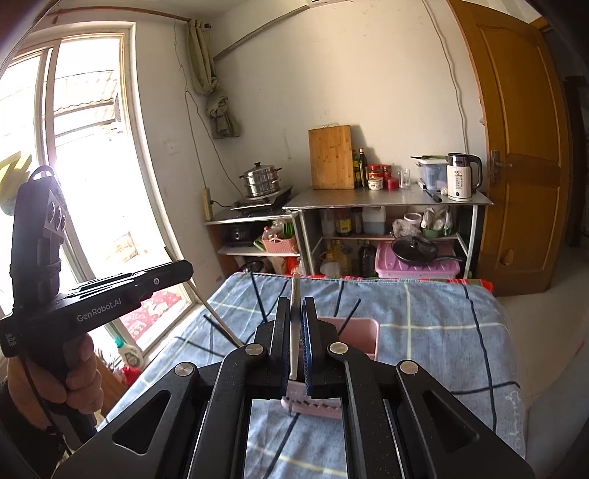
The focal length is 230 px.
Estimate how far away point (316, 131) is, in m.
1.44
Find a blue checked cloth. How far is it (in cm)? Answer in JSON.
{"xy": [428, 321], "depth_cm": 39.8}
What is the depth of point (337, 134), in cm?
137.8
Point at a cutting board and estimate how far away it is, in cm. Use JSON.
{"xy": [330, 145], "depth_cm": 142.7}
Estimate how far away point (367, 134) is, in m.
1.34
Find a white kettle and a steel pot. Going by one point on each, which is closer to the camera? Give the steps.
White kettle: pixel (461, 186), depth ≈ 87.4 cm
Steel pot: pixel (260, 180), depth ≈ 143.9 cm
Comparison: 87.4 < 143.9
Closer: white kettle
